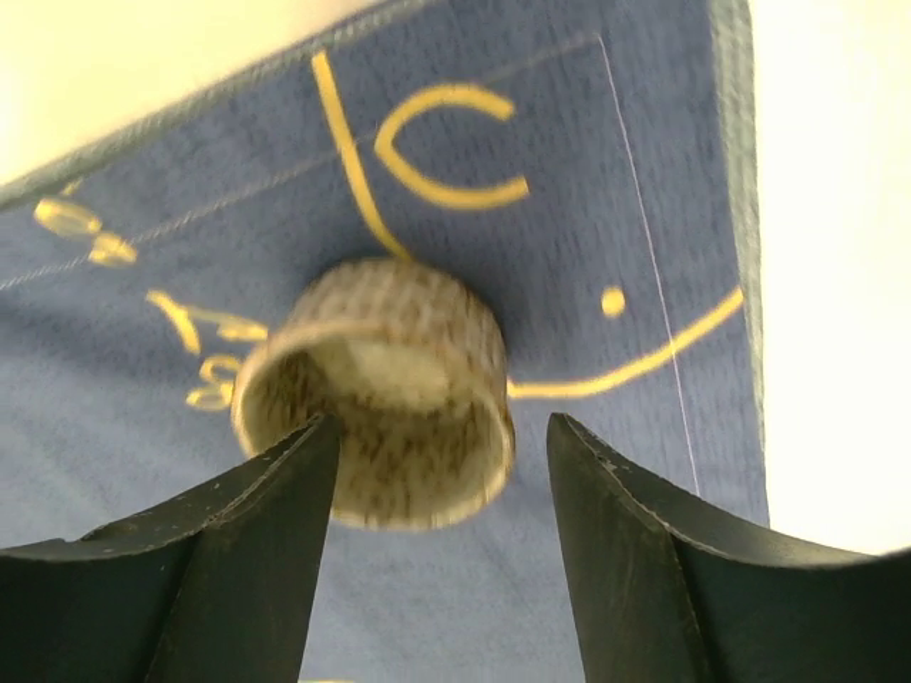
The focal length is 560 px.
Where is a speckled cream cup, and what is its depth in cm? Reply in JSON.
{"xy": [441, 447], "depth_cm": 16.7}
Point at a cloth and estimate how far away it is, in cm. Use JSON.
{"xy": [538, 148], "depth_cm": 13.0}
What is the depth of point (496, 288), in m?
0.153
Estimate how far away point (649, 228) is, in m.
0.139
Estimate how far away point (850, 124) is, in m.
0.122
